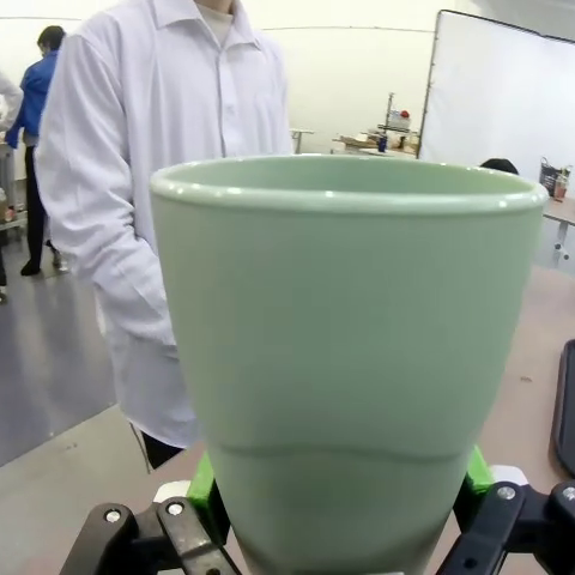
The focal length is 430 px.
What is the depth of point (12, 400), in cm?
139.8
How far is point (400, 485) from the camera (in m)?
0.08
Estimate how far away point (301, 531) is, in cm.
8.2
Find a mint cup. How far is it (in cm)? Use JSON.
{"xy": [345, 288], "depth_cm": 5.6}
